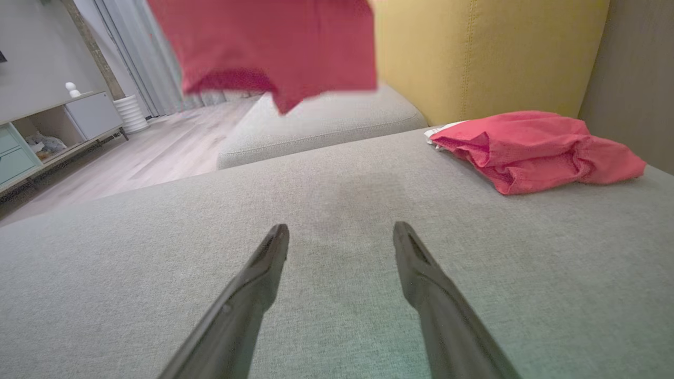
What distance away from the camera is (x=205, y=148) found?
187.8cm

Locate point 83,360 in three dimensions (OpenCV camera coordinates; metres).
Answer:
(-0.184, 0.109, 0.176)

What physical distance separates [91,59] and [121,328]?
385.7cm

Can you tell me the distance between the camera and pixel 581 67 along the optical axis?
20.01 inches

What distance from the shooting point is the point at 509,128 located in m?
0.26

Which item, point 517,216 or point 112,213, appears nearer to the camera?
point 517,216

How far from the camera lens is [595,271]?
17.2cm

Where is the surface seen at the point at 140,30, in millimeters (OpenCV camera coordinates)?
(-2384, -2175, 3001)

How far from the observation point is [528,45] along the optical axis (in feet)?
1.58

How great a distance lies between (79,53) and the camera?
2515 mm

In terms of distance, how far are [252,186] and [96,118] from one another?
115.52 inches

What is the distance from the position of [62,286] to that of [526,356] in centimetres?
38.9

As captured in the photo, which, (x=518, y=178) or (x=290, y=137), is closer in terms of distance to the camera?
(x=518, y=178)

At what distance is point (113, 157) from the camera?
2167 mm

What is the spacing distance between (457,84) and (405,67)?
31.9 centimetres

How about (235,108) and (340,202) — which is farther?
(235,108)

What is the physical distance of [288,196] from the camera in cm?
30.2
